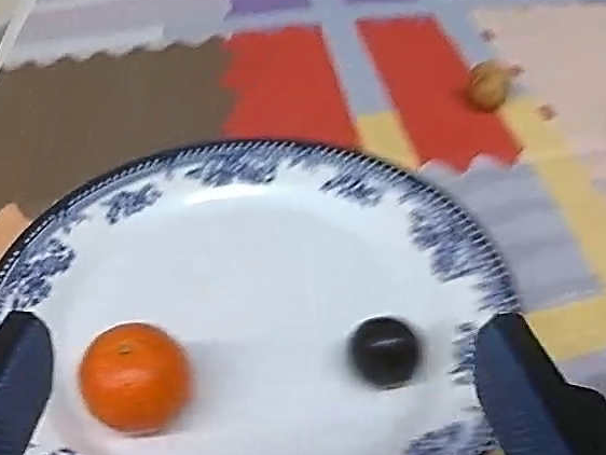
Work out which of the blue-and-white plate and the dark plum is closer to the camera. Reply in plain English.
Comparing the blue-and-white plate and the dark plum, the smaller distance from the camera belongs to the dark plum.
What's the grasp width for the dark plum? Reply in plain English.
In reality, the dark plum is 2.7 cm wide.
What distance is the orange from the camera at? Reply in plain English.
Looking through the camera, the orange is about 20.5 cm away.
